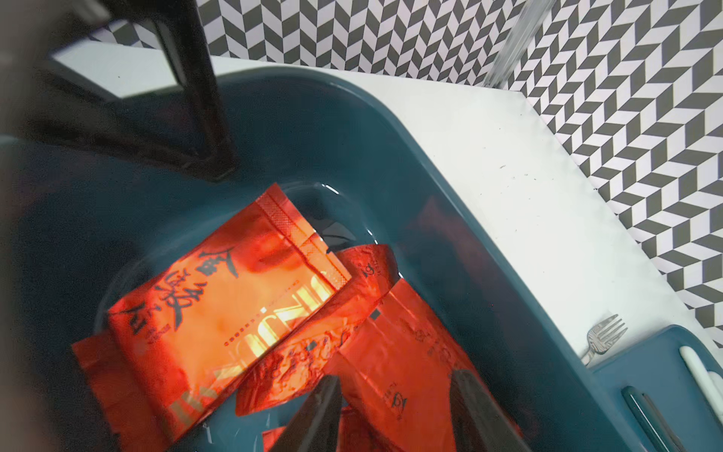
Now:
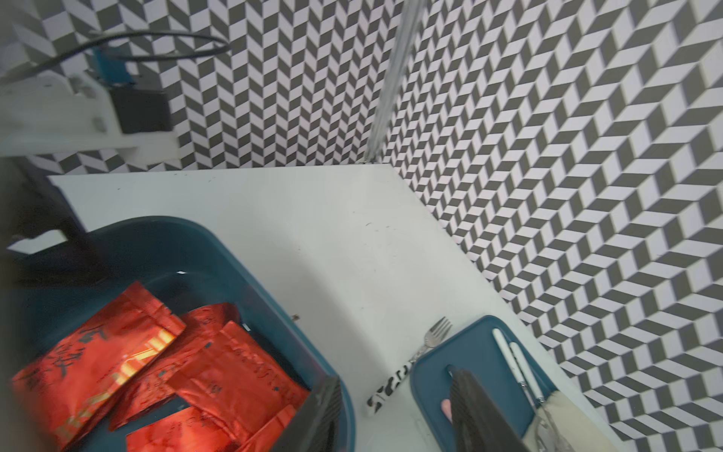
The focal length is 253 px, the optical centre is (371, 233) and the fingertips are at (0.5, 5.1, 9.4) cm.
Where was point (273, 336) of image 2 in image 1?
[456, 315]
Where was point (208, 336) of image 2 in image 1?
[372, 297]
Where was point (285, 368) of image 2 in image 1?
[482, 379]
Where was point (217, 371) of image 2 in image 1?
[394, 364]
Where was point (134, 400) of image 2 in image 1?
[274, 381]
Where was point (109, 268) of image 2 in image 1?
[234, 154]
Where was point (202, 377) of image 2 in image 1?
[375, 372]
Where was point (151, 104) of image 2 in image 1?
out of view
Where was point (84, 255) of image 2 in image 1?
[206, 119]
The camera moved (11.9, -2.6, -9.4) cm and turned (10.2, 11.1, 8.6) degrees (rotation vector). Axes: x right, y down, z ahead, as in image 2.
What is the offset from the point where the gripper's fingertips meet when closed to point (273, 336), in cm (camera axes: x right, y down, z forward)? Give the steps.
In image 1: (456, 315)
Lens distortion: small
Without the rotation = (456, 315) rotated by (-10.2, -11.1, -8.6) degrees = (423, 352)
Disparity in x = 423 - 273 = 150 px
Pixels from centre = 423 - 371 = 52 px
Depth = (focal length * move right - pixels from centre * move ahead) / disparity = (253 * 11.9 - 52 * (-9.4)) / 150 = (3010.7 - (-488.8)) / 150 = 3499.5 / 150 = 23.3 cm
Right of the camera: about -9.1 cm
Down from the camera: about 8.9 cm
From the fingertips = (right, down, depth) - fingertips = (-9.1, 8.9, 23.3) - (0.5, 5.1, 9.4) = (-9.6, 3.8, 13.9) cm
Between the fingers? no
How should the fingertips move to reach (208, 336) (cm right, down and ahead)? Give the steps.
In image 1: (372, 297)
Lens distortion: small
Without the rotation = (372, 297) rotated by (-10.2, -11.1, -8.6) degrees = (335, 352)
Disparity in x = 335 - 208 = 127 px
Pixels from centre = 335 - 371 = -36 px
Depth = (focal length * move right - pixels from centre * move ahead) / disparity = (253 * 11.9 - (-36) * (-9.4)) / 127 = (3010.7 - 338.4) / 127 = 2672.3 / 127 = 21.0 cm
Right of the camera: about -13.6 cm
Down from the camera: about 8.0 cm
From the fingertips = (right, down, depth) - fingertips = (-13.6, 8.0, 21.0) - (0.5, 5.1, 9.4) = (-14.1, 2.9, 11.6) cm
Between the fingers? no
